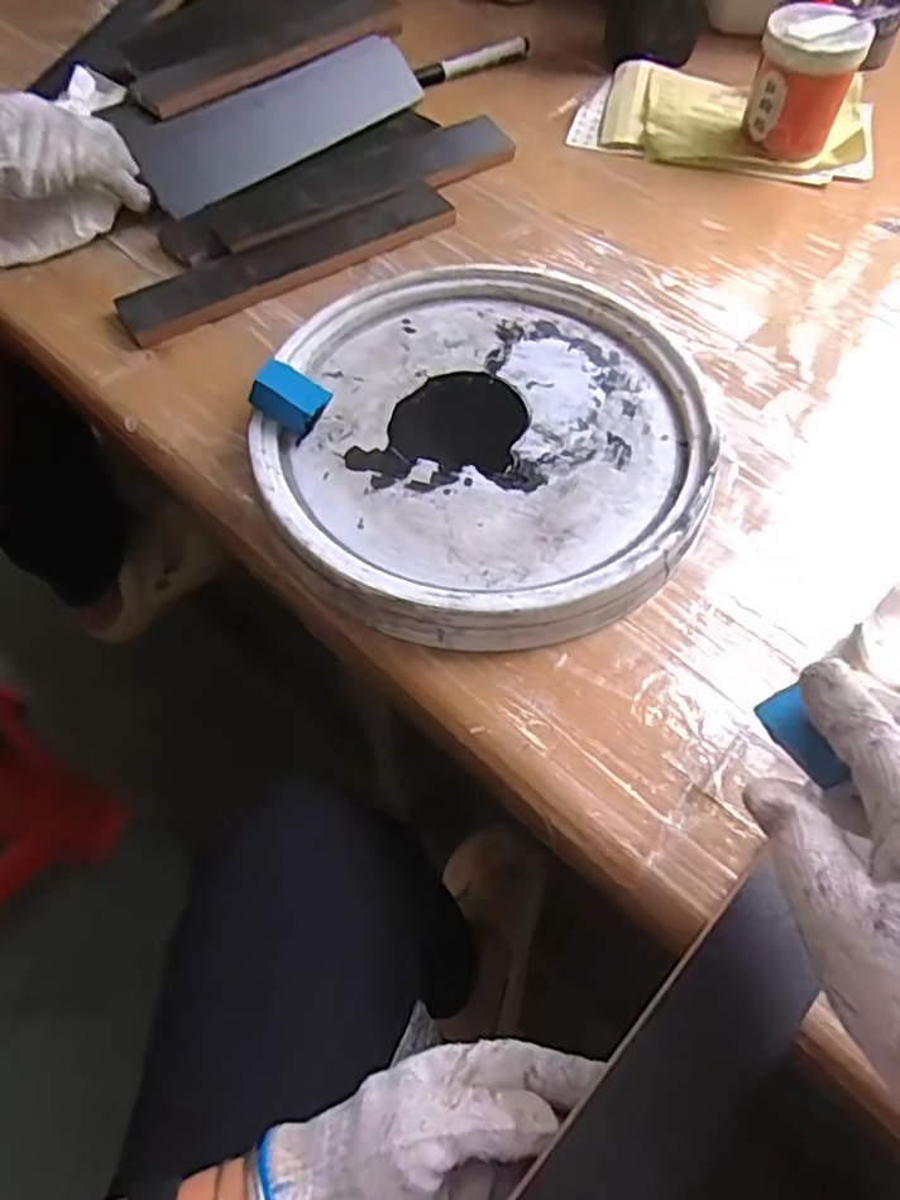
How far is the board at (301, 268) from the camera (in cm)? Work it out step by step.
Endpoints: (122, 327), (446, 199)
Physical size ≈ 28.0 cm
Size in pixels = √((446 − 122)² + (327 − 199)²) = 348 px
Focal length ≈ 740 px
Depth = focal length × physical size / size in pixels = 740 × 28.0 / 348 = 59.5 cm
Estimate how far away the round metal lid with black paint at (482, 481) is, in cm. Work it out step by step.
Endpoints: (247, 445), (721, 445)
Physical size ≈ 30.8 cm
Size in pixels = 721 − 247 = 474 px
Depth = focal length × physical size / size in pixels = 740 × 30.8 / 474 = 48.1 cm
